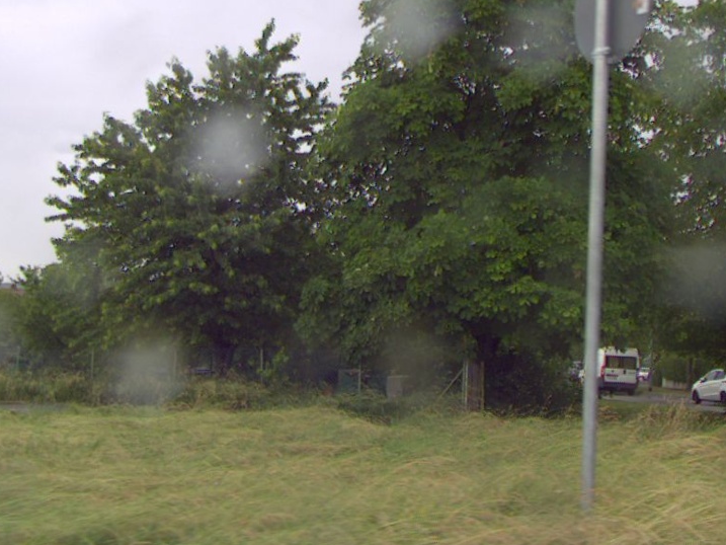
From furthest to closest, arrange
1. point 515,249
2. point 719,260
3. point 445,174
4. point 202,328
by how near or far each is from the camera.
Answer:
point 202,328 > point 719,260 > point 445,174 > point 515,249

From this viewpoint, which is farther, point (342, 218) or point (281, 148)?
point (281, 148)

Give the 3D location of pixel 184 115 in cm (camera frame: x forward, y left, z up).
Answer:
(2409, 436, 366)

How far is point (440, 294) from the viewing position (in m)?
19.6

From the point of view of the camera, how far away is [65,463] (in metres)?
8.75

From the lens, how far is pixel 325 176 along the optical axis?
72.9 ft

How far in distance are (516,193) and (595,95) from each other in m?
14.7

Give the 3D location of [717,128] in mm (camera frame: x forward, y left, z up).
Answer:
(25589, -8490, 3341)

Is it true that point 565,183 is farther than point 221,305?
No

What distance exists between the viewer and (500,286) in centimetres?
1947

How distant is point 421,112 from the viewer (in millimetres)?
20034

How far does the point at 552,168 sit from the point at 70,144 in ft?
37.8

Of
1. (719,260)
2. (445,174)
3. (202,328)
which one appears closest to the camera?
(445,174)

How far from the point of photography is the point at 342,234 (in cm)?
2143

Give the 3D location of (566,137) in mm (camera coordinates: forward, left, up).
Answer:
(19726, -3800, 2454)

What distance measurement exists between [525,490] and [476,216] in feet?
44.7

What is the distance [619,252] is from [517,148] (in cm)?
277

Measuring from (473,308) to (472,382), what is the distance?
2.60m

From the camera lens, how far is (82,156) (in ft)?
86.0

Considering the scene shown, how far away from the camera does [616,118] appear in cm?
2133

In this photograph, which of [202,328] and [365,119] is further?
[202,328]

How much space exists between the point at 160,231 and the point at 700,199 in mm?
13921

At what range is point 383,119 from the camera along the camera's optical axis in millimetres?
19977
